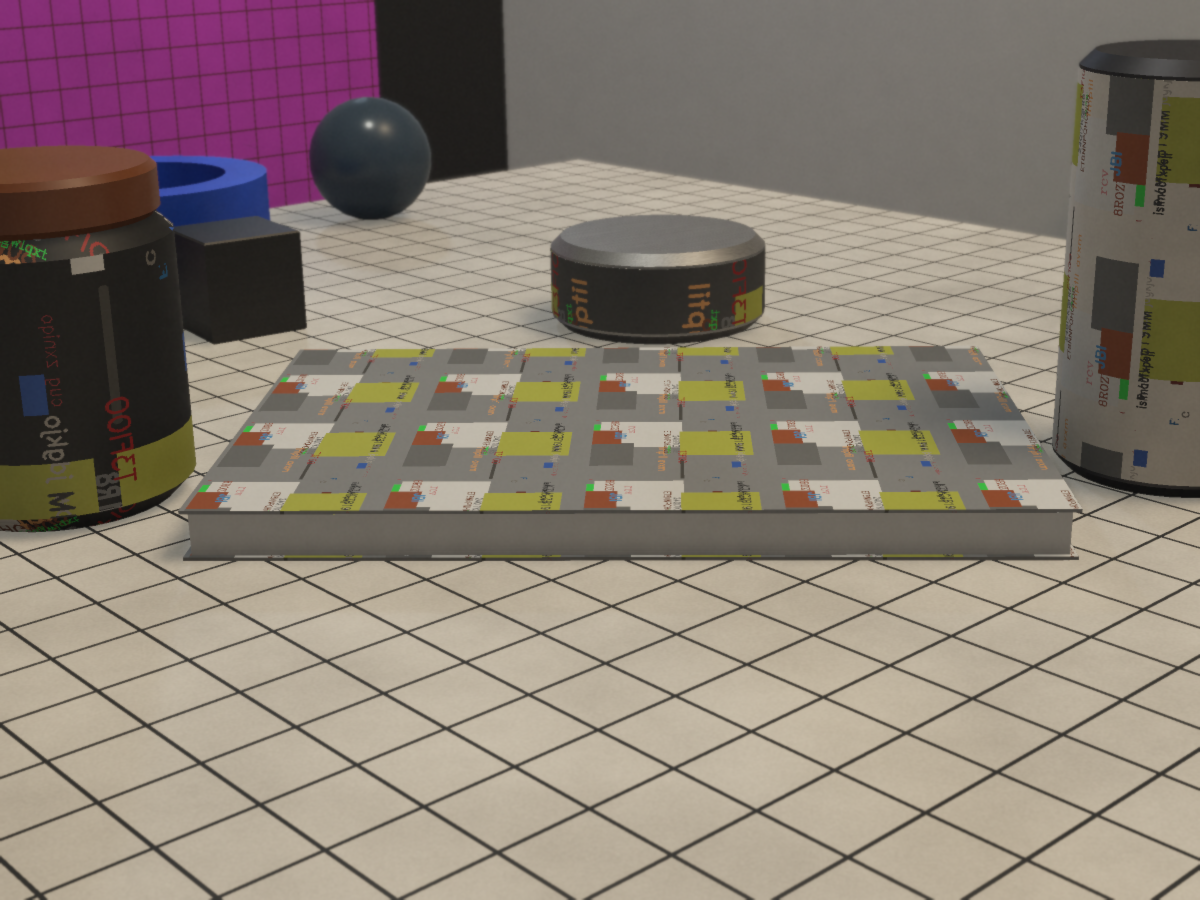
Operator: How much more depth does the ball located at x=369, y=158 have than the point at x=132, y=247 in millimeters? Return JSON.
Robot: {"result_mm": 396}
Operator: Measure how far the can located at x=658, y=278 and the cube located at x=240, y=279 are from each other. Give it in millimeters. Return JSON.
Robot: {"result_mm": 162}
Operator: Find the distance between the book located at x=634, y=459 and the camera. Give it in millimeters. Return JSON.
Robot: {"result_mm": 489}
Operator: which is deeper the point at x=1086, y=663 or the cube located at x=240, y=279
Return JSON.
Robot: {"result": "cube located at x=240, y=279"}
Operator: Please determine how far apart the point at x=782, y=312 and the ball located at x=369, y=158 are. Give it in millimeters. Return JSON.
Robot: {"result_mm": 264}
